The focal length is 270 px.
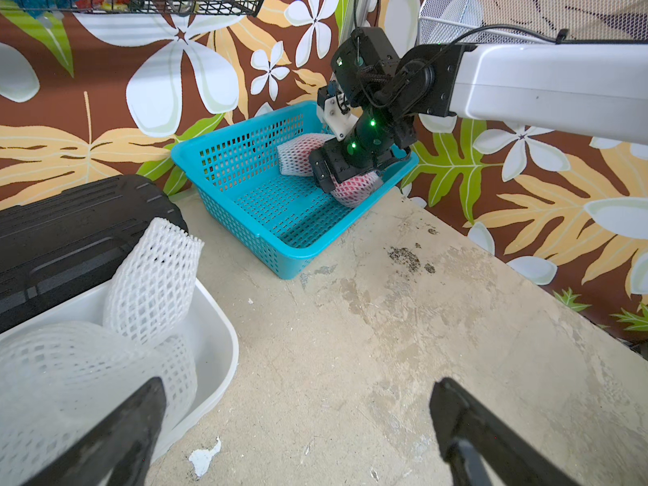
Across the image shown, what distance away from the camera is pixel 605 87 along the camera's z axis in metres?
0.209

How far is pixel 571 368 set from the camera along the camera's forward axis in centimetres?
42.5

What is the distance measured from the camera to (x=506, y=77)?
24.2 centimetres

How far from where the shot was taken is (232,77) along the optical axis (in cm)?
44.8

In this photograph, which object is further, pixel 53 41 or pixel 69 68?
pixel 69 68

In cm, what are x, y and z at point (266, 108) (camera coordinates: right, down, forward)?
(-11.9, -25.7, 54.3)

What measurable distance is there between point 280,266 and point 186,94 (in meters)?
0.294

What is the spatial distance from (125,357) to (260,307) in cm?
16.6

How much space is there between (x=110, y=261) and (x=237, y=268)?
0.506 feet

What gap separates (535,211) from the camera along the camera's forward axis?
1.753 ft

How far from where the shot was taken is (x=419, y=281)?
1.517ft

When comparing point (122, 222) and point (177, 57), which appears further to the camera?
point (177, 57)

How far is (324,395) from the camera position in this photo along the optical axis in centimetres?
31.5

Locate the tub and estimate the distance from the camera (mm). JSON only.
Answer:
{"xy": [217, 336], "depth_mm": 286}

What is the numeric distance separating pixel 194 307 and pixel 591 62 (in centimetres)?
39.7

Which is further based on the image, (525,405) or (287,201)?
(287,201)

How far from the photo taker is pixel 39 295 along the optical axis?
0.246 metres

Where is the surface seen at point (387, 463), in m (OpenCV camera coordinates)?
(0.064, 0.213, 0.290)
